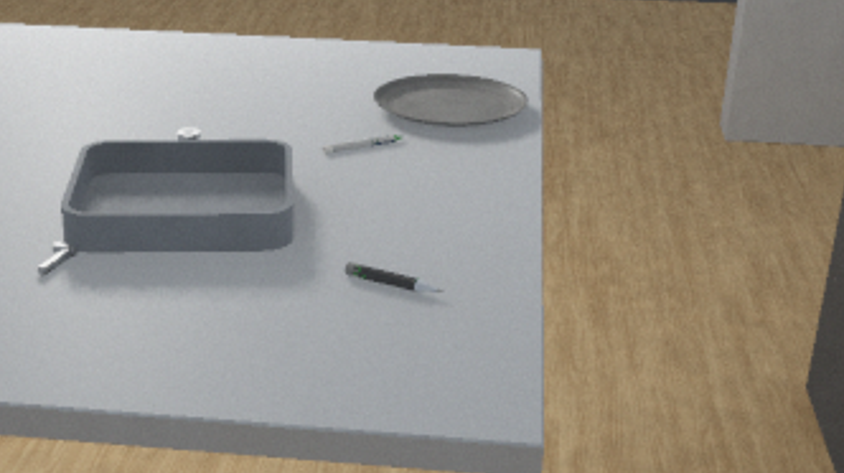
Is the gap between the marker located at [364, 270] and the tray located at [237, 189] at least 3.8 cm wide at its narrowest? Yes.
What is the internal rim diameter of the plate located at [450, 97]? Around 18.1 cm.
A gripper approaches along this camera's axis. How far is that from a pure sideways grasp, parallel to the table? Around 24°.
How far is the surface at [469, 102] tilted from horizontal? Around 1°.
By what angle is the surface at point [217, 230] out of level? Around 90°.
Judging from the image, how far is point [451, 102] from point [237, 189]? Around 36.9 cm.
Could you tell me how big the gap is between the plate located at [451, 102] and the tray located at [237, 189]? Around 19.8 cm.
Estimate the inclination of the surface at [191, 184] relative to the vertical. Around 89°.
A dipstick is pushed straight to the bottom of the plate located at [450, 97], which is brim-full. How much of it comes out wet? Around 1.2 cm.
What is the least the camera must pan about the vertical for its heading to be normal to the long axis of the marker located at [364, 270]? Around 26°.
